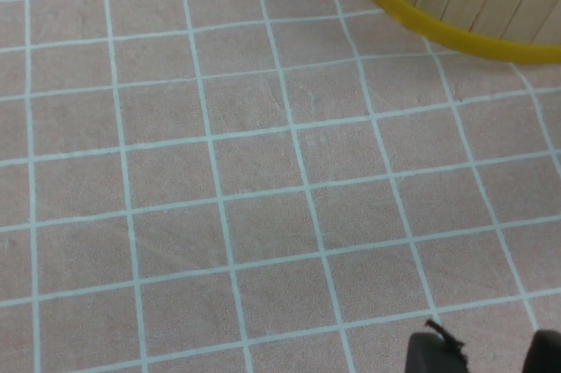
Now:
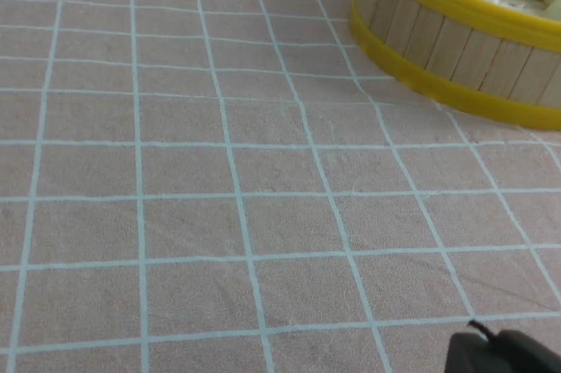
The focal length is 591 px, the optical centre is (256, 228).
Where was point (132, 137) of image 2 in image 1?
[116, 141]
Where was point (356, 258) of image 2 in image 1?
[329, 258]
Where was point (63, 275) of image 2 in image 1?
[69, 304]
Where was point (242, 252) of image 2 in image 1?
[225, 263]
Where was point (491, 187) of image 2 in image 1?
[466, 160]
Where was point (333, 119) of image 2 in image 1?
[314, 88]
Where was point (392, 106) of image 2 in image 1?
[376, 62]
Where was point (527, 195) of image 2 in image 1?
[504, 164]
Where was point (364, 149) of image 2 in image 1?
[343, 124]
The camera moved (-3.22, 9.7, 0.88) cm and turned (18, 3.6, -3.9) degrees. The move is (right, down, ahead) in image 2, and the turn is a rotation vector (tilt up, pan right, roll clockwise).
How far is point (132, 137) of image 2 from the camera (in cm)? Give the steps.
In image 1: (116, 141)
Lens distortion: small
Corrected for the turn = (116, 141) rotated by (-18, -3.6, 3.9) degrees = (76, 317)
Parallax in y = 317 - 137 = 180 px
Pixels from centre = 317 - 228 = 89 px
Depth = (focal length * move down - pixels from centre * move ahead) / parallax = (591 * 9.7 - 89 * 0.88) / 180 = (5732.7 - 78.32) / 180 = 5654.38 / 180 = 31.4 cm
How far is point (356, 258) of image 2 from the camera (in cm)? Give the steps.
In image 1: (329, 258)
Lens distortion: small
Corrected for the turn = (329, 258) rotated by (-18, -3.6, 3.9) degrees = (286, 457)
Parallax in y = 457 - 258 = 199 px
Pixels from centre = 457 - 228 = 229 px
Depth = (focal length * move down - pixels from centre * move ahead) / parallax = (591 * 9.7 - 229 * 0.88) / 199 = (5732.7 - 201.52) / 199 = 5531.18 / 199 = 27.8 cm
